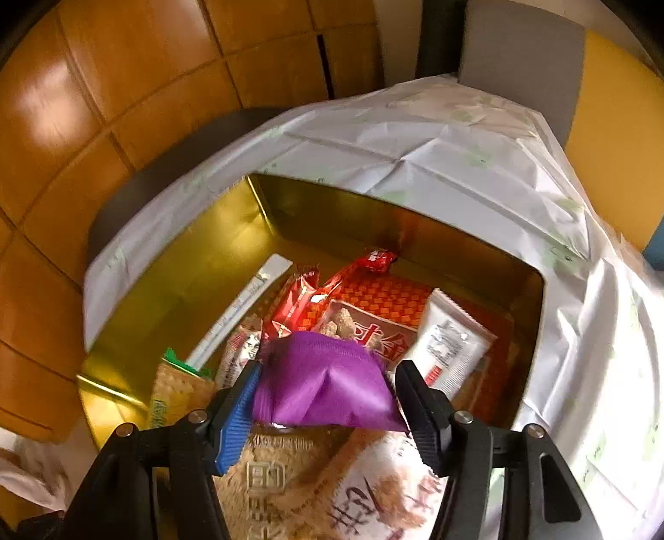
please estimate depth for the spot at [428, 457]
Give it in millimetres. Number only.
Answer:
65
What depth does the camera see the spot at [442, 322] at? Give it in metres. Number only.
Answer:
0.137
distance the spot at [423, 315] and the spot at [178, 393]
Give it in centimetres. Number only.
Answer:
16.7
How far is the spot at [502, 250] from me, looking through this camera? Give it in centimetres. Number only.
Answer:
14.4
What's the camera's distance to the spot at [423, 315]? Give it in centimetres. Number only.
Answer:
14.4
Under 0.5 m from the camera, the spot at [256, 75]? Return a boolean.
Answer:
false
